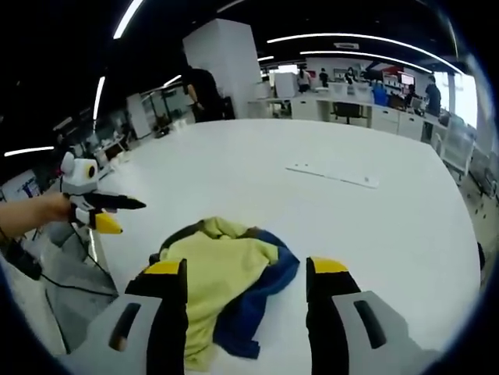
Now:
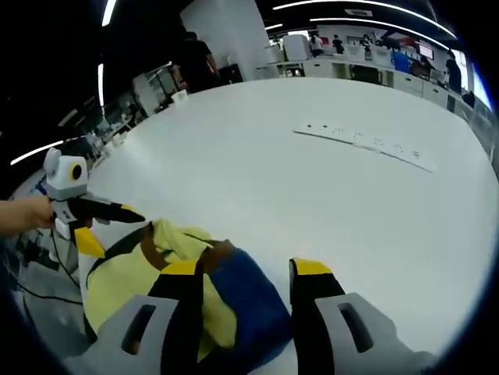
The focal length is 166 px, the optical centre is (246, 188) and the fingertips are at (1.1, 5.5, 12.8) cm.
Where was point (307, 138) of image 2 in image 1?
[295, 174]
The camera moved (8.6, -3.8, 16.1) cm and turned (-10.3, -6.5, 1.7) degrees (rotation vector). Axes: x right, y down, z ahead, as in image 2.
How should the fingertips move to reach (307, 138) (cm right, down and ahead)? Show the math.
Same point in image 1: (295, 174)
Lens distortion: too large to triangulate
Depth by eye ≈ 28.1 cm
Right of the camera ≈ 11.3 cm
Down from the camera ≈ -9.1 cm
From the fingertips = (right, down, depth) − fingertips = (11.3, -9.1, 28.1) − (1.1, 5.5, 12.8) = (10.2, -14.6, 15.3) cm
Between the fingers? no
